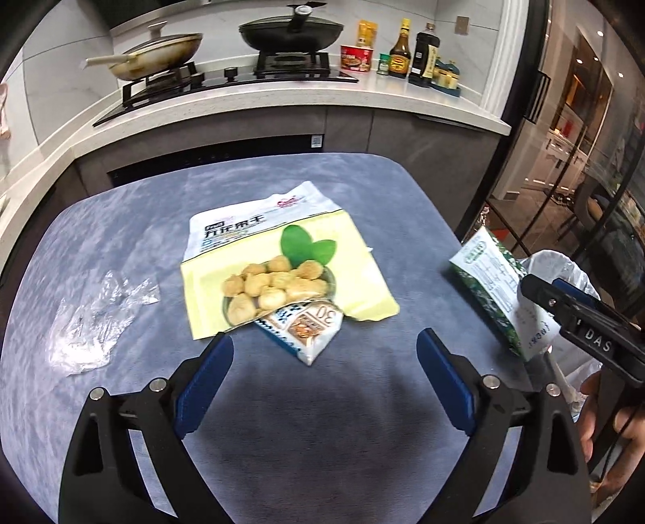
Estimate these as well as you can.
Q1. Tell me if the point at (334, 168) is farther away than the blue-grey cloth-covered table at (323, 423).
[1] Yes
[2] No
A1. 1

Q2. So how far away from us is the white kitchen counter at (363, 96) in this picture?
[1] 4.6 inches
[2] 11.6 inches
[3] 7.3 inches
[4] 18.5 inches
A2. 4

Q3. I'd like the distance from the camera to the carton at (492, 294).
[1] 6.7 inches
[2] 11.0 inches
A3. 1

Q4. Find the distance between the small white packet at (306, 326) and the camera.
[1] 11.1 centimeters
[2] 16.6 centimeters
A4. 2

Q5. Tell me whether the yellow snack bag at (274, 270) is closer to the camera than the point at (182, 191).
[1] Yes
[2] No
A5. 1

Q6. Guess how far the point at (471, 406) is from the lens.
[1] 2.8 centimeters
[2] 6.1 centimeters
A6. 2

